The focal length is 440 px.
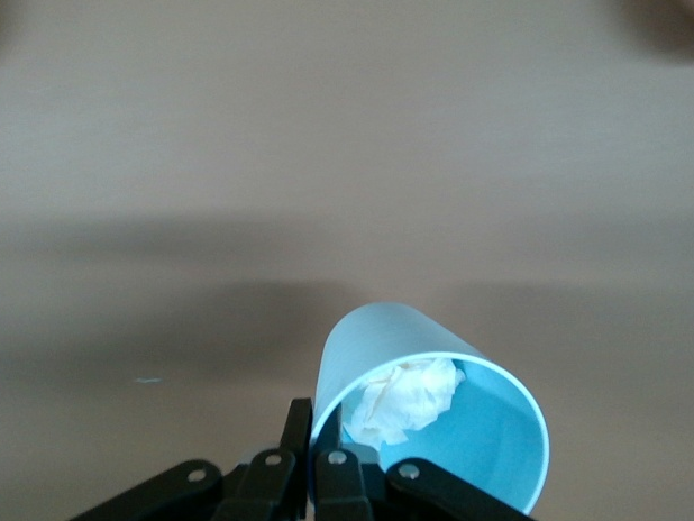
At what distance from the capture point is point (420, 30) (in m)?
0.29

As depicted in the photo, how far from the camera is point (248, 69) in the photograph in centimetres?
29.8

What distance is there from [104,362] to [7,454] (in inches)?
5.04

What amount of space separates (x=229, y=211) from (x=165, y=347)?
12.0cm

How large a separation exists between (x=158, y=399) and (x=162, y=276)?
0.334 ft

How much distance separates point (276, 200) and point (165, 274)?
0.338 feet

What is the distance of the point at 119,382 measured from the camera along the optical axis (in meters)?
0.35

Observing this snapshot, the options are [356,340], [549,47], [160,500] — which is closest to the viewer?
[160,500]

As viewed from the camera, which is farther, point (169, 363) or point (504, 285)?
point (169, 363)

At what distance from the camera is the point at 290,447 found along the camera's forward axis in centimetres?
12.5

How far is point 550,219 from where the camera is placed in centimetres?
30.9

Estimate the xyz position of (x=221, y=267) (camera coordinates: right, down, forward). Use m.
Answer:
(-0.094, 0.005, 0.324)

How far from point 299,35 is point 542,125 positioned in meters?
0.18

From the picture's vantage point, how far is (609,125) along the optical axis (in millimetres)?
296

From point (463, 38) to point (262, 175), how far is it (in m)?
0.17

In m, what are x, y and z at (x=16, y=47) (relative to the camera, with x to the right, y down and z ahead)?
(-0.232, -0.149, 0.302)

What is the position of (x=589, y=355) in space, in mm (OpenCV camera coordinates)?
(183, 72, 326)

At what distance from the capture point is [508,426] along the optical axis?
6.95 inches

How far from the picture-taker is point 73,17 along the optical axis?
297 millimetres

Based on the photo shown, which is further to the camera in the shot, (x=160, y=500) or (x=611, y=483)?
(x=611, y=483)

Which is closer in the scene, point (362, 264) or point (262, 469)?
point (262, 469)

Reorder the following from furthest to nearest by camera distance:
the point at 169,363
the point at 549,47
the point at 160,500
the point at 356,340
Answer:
the point at 169,363 > the point at 549,47 > the point at 356,340 > the point at 160,500

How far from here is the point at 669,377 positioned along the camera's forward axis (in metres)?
0.33
